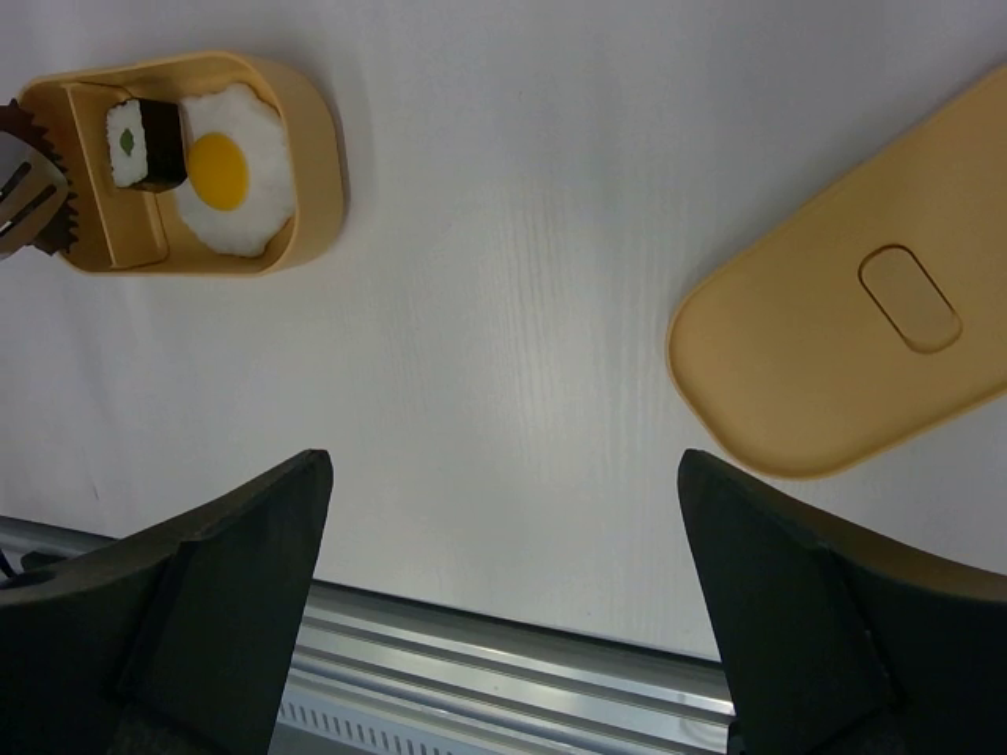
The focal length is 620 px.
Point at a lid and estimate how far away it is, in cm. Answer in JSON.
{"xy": [852, 331], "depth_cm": 24.6}
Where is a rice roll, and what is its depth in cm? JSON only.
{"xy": [142, 126], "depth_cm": 30.8}
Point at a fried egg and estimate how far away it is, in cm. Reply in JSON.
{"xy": [236, 197], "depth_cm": 32.7}
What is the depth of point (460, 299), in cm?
31.2
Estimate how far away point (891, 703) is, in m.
0.068
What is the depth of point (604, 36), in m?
0.248
